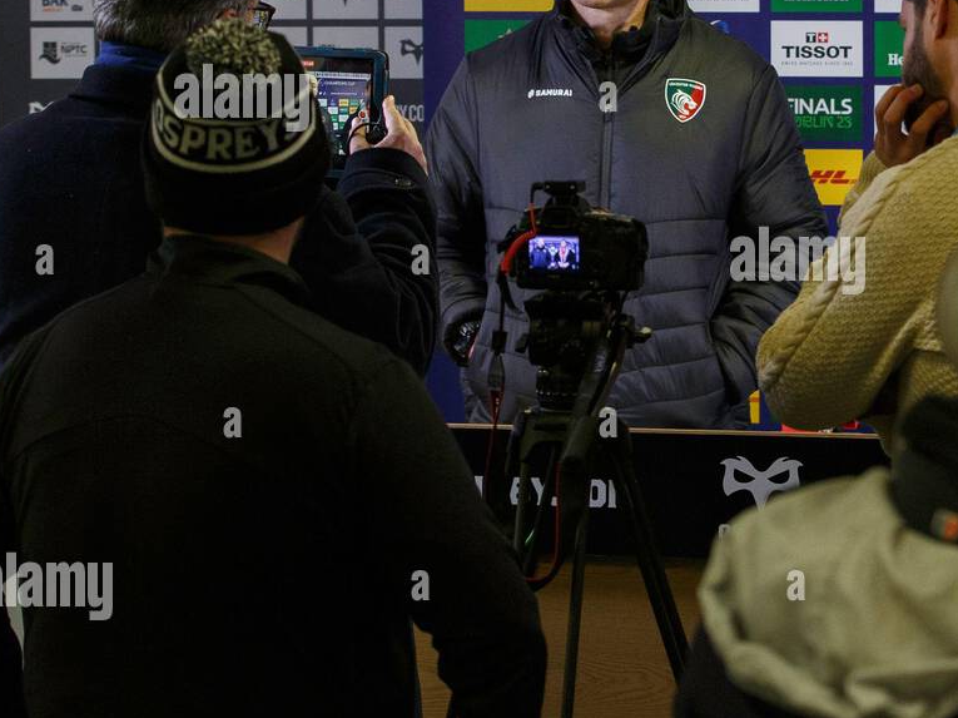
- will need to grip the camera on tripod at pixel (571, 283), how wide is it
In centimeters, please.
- approximately 16.9 cm
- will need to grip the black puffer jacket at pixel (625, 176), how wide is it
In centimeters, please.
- approximately 67.8 cm
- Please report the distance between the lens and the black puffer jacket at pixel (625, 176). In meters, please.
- approximately 4.005 m
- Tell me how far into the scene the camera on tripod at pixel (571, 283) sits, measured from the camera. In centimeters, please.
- approximately 284.1 cm
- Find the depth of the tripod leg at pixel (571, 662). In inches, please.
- approximately 107.7 in
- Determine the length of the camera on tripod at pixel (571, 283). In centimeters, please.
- approximately 26.9 cm
